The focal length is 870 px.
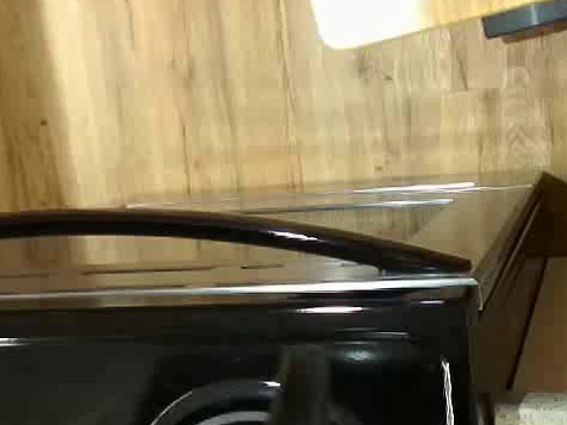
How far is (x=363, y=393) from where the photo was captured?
59.6 centimetres

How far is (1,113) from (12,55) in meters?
0.103

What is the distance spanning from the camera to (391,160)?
1.409 metres

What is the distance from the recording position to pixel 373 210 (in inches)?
45.99

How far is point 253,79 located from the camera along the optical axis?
4.800 feet

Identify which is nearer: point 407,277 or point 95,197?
point 407,277

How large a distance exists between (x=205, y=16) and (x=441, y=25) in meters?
0.938

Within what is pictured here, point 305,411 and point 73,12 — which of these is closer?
point 305,411

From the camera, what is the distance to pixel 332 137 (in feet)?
4.705

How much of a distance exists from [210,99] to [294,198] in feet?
0.718

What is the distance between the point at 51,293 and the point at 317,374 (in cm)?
58.7

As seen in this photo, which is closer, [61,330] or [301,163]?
[61,330]

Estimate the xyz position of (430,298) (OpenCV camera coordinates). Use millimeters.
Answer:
(101, 59, 589)

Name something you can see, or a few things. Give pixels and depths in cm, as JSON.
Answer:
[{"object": "stove", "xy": [32, 406], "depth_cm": 67.7}]

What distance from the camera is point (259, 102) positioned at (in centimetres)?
146.5

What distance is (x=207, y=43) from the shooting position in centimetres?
147.8

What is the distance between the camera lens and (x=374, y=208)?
120.8 centimetres

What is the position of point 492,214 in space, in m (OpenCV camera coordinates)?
(0.222, 0.002, 0.914)
